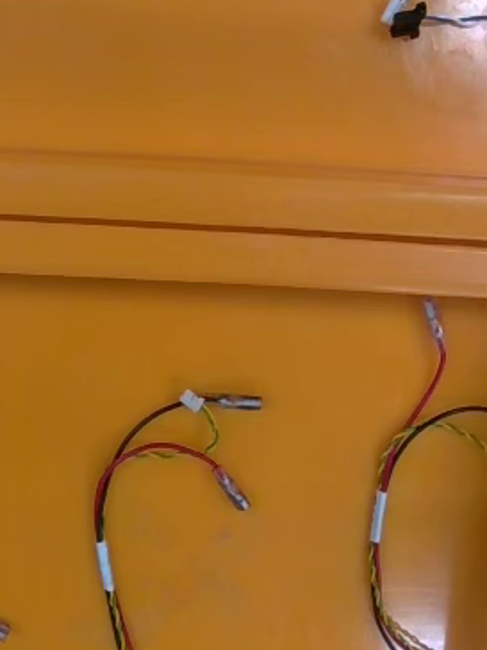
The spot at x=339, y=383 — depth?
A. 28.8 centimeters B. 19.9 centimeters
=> A
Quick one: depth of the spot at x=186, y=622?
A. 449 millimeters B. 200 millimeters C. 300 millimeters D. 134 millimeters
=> C
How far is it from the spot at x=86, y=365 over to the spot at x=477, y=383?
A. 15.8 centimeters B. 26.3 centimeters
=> A
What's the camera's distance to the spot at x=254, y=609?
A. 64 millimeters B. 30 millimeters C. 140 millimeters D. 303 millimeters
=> D
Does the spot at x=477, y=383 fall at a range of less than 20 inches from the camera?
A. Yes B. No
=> A
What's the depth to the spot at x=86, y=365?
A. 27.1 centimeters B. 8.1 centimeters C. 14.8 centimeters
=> A
